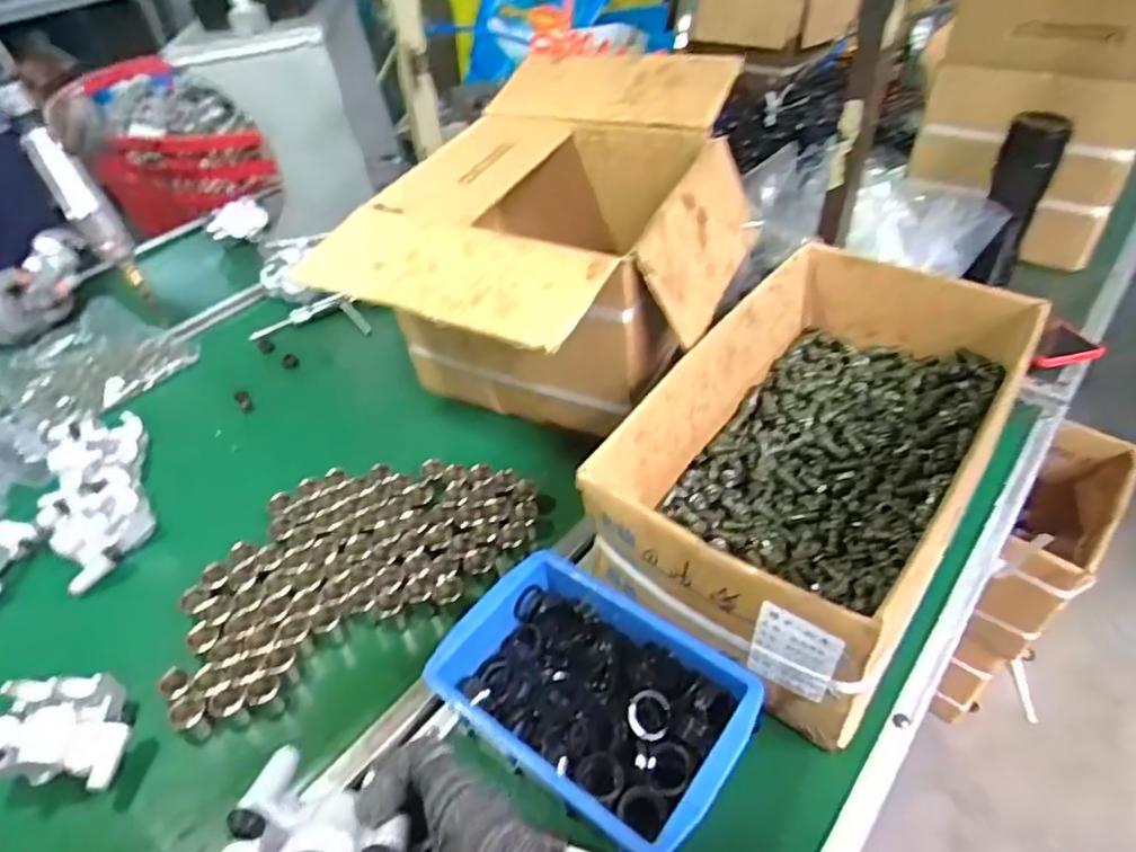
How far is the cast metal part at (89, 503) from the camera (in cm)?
66.6
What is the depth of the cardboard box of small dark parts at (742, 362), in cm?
57.9
